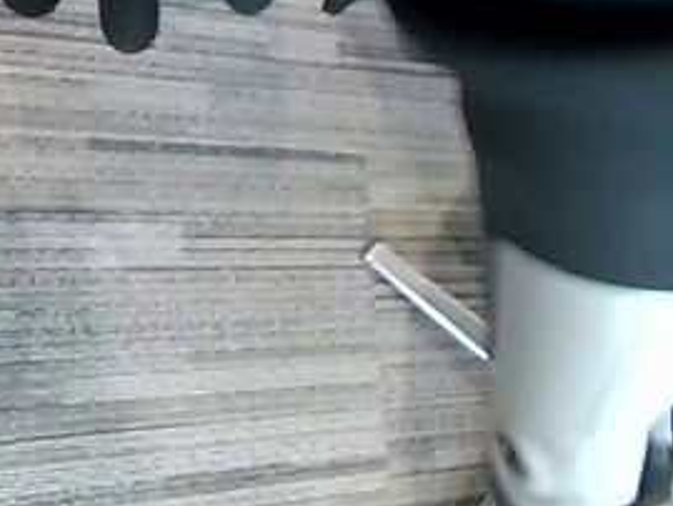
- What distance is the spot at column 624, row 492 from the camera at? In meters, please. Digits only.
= 0.123
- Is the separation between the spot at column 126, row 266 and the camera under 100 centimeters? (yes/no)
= yes
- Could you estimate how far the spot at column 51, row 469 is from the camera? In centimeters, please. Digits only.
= 54.3
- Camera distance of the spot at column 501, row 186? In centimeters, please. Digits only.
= 8.9
